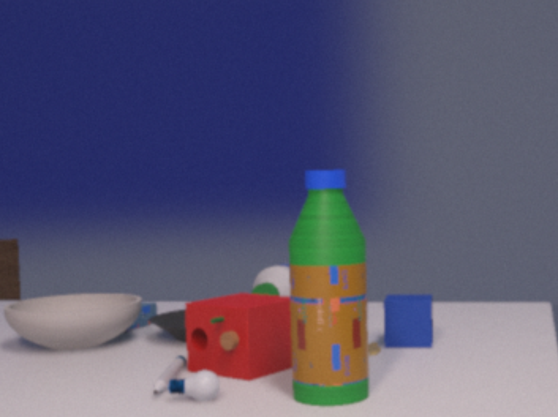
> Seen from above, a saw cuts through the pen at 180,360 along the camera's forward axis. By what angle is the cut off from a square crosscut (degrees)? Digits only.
86
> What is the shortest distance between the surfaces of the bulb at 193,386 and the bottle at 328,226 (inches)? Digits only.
2
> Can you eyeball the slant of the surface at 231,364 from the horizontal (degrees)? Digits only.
90
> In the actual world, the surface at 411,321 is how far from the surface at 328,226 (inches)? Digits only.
9
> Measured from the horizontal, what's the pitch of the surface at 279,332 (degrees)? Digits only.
90
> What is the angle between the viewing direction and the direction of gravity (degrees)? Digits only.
88
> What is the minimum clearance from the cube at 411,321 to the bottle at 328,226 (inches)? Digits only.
6
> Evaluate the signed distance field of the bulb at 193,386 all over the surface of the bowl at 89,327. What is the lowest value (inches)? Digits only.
8
